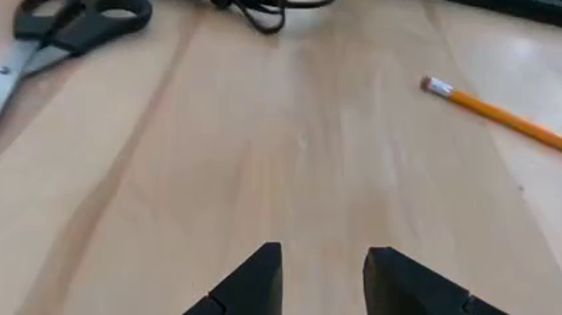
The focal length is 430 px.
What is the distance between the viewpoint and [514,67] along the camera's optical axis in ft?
1.139

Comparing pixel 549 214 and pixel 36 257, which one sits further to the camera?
pixel 549 214

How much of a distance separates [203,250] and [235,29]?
187 mm

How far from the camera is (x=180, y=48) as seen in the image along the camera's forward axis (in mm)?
261

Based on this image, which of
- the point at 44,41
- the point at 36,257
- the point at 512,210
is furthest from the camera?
the point at 44,41

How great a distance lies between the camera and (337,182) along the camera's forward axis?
195 mm

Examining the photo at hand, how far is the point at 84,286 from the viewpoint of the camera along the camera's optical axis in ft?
0.433

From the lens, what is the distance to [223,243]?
0.510 ft

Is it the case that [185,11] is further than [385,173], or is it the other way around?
[185,11]

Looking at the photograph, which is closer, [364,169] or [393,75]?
[364,169]

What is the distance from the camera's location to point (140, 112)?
20.6 cm

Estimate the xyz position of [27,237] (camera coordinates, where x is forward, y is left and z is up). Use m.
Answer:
(0.141, 0.085, -0.027)

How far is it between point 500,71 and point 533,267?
0.203m

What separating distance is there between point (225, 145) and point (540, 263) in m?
0.145

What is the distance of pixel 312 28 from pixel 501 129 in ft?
0.487

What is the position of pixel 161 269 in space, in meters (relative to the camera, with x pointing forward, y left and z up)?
(0.142, 0.040, -0.038)

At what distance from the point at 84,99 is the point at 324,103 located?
0.124 m

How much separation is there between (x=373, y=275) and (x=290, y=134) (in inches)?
5.10

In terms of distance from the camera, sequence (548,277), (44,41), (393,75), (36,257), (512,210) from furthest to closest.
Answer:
(393,75) → (44,41) → (512,210) → (548,277) → (36,257)

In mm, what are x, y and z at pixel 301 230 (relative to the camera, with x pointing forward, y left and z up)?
(168, -8, -29)

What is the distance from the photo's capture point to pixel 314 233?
0.551ft

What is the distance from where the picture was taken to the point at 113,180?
17.0cm

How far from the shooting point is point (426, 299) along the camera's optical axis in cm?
7.1
